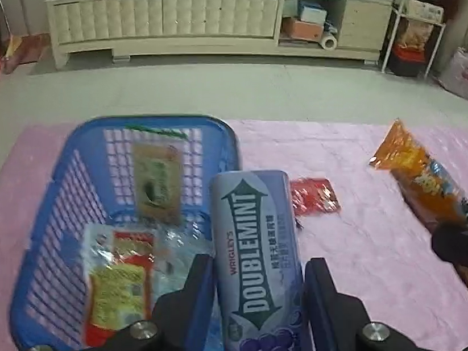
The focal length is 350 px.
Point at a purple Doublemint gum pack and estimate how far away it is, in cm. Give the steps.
Pixel: (262, 281)
Endpoints: (216, 289), (302, 278)
Size in the image = sqrt((302 - 216)^2 + (289 - 278)^2) = 87 px
Real size: about 2.6 cm
Distance = focal length * real size / size in the image = 350 * 2.6 / 87 = 10.5 cm
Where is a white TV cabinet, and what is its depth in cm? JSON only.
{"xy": [218, 20], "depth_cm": 151.3}
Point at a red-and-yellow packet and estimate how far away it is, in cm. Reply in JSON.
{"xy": [119, 281], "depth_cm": 32.6}
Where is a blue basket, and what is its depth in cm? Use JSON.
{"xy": [48, 247], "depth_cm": 25.1}
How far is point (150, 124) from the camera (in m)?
0.357
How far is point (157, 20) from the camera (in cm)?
145.6
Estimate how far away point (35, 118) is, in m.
1.213
